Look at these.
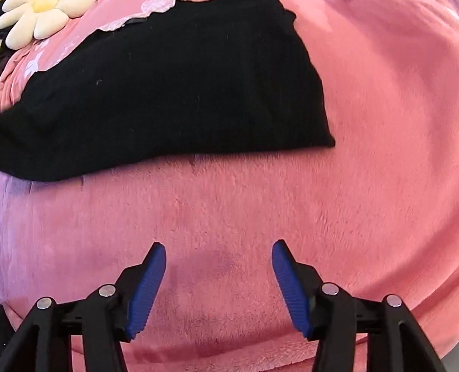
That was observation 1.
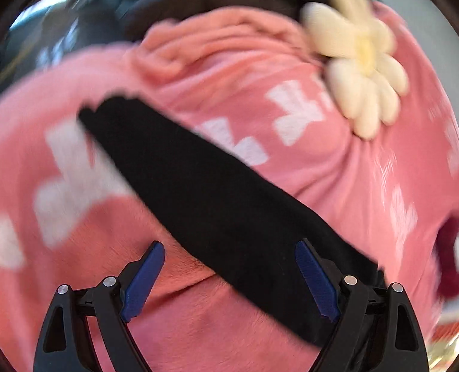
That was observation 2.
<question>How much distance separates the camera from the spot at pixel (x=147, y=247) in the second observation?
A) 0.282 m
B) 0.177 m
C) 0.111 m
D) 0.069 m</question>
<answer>C) 0.111 m</answer>
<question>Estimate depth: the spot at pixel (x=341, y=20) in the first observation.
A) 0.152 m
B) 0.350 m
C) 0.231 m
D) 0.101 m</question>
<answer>C) 0.231 m</answer>
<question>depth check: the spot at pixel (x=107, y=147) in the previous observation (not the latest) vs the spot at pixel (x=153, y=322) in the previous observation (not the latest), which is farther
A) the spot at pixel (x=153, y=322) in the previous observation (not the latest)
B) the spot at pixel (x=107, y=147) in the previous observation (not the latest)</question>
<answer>B) the spot at pixel (x=107, y=147) in the previous observation (not the latest)</answer>
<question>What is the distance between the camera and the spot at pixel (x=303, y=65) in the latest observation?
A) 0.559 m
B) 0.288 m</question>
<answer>B) 0.288 m</answer>
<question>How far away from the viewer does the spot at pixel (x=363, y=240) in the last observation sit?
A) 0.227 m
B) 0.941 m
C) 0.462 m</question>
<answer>A) 0.227 m</answer>
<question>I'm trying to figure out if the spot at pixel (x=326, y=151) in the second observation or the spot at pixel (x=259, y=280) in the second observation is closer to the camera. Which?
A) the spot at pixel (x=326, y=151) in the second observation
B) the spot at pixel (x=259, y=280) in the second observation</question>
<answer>B) the spot at pixel (x=259, y=280) in the second observation</answer>
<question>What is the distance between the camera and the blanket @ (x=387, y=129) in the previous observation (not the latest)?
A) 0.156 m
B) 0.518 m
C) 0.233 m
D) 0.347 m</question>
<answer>A) 0.156 m</answer>
